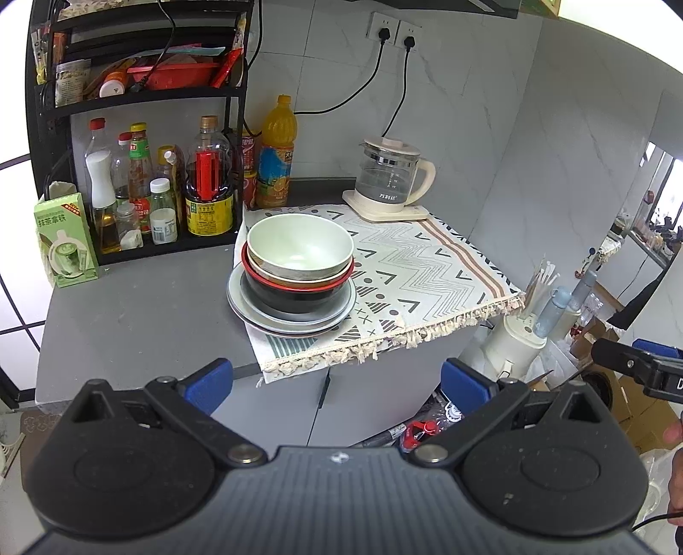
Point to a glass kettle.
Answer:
[390,177]

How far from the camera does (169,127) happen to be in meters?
0.550

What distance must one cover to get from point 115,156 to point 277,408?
0.588 metres

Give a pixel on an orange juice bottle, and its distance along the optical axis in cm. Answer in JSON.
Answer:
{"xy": [276, 153], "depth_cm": 65.0}

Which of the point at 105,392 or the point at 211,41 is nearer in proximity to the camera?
the point at 105,392

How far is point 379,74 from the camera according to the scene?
0.700 metres

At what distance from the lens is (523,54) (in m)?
0.814

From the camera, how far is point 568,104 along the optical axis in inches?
31.61

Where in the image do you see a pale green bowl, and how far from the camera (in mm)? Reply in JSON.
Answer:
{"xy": [298, 246], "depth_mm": 488}

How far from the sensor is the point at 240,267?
0.485m

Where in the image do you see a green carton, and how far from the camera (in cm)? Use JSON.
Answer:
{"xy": [66, 240], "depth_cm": 38.0}

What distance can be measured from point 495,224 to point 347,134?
83.3cm

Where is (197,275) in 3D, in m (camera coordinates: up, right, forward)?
(0.017, -0.247, 0.520)

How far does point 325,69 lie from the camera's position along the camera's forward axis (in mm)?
637

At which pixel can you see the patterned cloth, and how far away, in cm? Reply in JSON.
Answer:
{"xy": [410, 265], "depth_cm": 65.9}

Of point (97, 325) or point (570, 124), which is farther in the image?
point (570, 124)

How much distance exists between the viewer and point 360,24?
0.581 meters

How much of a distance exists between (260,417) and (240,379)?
0.499 feet

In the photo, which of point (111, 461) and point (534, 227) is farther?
point (534, 227)

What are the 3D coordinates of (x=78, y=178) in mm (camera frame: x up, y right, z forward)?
(234, -569, 495)

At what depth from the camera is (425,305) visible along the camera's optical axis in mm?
570

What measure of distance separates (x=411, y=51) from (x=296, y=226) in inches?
25.30
